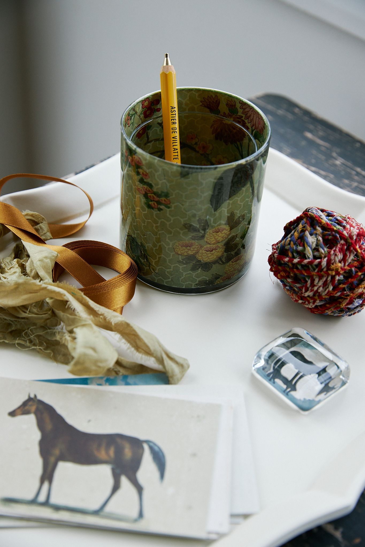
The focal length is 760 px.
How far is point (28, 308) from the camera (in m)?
0.433
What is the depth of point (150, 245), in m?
0.454
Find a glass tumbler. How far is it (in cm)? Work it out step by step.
Pixel: (192, 192)
Edges: (181, 292), (204, 89)
Size in the image = √((204 − 181)² + (292 − 89)²) = 204 px
Physical size ≈ 12.2 cm
Distance = focal length × physical size / size in the image = 760 × 12.2 / 204 = 45.5 cm
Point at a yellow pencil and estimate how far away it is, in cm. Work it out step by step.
Pixel: (169, 112)
Edges: (166, 53), (174, 162)
Size in the image = √((174 − 166)² + (162 − 53)²) = 109 px
Physical size ≈ 6.5 cm
Distance = focal length × physical size / size in the image = 760 × 6.5 / 109 = 45.3 cm
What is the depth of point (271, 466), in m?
0.391
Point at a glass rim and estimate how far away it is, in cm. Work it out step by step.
Pixel: (200, 166)
Edges: (120, 124), (269, 138)
Size in the image = √((269 − 120)² + (138 − 124)²) = 150 px
Physical size ≈ 8.3 cm
Distance = focal length × physical size / size in the image = 760 × 8.3 / 150 = 42.1 cm
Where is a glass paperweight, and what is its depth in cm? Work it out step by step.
Pixel: (300, 368)
Edges: (256, 353), (345, 384)
Size in the image = √((345 − 256)² + (384 − 353)²) = 94 px
Physical size ≈ 5.2 cm
Distance = focal length × physical size / size in the image = 760 × 5.2 / 94 = 42.0 cm
